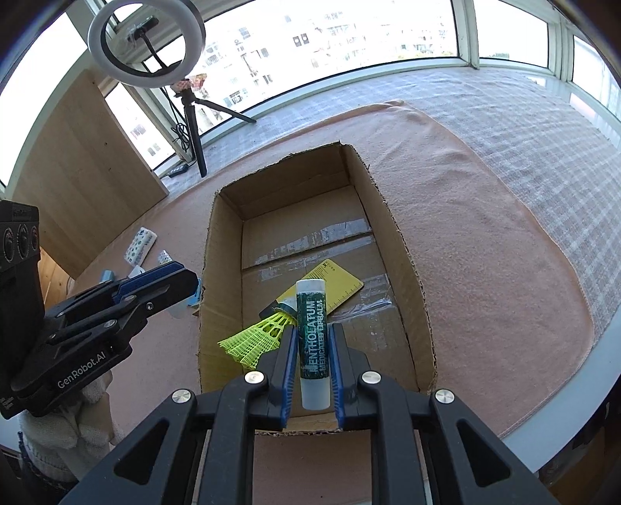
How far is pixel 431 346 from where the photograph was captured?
4.94 inches

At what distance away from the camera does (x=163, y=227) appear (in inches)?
15.65

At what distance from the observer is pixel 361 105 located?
39.6 cm

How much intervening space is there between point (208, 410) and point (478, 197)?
310mm

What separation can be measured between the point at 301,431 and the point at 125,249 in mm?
554

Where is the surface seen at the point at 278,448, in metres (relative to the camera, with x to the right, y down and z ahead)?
(-0.031, 0.165, 0.173)

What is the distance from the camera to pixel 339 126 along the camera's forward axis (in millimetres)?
367

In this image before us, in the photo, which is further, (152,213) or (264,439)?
(152,213)

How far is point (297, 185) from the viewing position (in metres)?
0.278

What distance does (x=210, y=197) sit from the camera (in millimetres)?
382

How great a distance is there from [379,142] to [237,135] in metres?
0.354

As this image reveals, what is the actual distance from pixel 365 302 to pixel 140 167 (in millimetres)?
529

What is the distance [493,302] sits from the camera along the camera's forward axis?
6.82 inches

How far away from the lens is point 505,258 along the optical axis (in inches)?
7.29

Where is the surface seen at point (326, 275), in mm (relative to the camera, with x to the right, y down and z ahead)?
(15, 6, 235)

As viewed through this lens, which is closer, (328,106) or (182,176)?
(328,106)

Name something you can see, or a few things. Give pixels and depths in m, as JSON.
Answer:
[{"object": "open cardboard box", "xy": [392, 241], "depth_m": 0.183}, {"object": "yellow-green shuttlecock", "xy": [257, 340], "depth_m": 0.169}, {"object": "yellow ruler card", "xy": [344, 285], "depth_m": 0.224}]

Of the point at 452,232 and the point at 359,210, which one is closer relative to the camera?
the point at 452,232
